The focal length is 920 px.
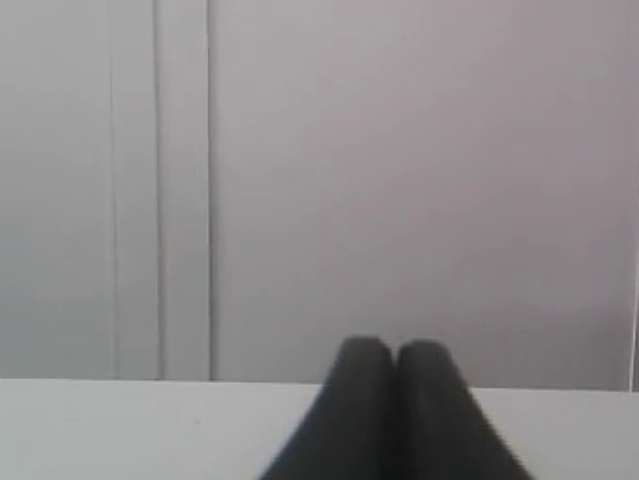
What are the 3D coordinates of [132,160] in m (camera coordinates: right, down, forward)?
(-0.171, -0.074, 0.861)

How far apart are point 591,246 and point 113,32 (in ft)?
1.56

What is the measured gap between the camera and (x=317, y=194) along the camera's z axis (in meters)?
0.85

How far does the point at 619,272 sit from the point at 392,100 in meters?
0.26

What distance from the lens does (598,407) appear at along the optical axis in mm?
713

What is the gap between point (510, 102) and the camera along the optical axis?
81.5 cm

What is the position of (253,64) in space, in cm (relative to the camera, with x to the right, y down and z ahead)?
(-5.9, -15.8, 82.9)

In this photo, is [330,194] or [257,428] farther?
[330,194]

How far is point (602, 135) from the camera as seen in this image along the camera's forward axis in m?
0.82

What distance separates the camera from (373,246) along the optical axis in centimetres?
86.0

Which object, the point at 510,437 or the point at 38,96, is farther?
the point at 38,96

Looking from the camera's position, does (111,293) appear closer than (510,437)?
No

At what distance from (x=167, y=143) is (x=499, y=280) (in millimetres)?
331

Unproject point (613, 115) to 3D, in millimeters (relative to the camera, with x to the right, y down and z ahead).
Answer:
(265, -112, 810)

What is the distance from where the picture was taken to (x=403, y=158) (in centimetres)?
83.7

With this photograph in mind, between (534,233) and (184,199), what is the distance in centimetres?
32.5

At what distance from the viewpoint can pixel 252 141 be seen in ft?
2.78

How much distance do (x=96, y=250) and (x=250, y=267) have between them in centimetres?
14.3

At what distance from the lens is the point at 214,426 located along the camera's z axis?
0.70 meters

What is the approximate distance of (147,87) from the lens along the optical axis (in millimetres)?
842

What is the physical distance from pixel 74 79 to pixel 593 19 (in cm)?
46.8
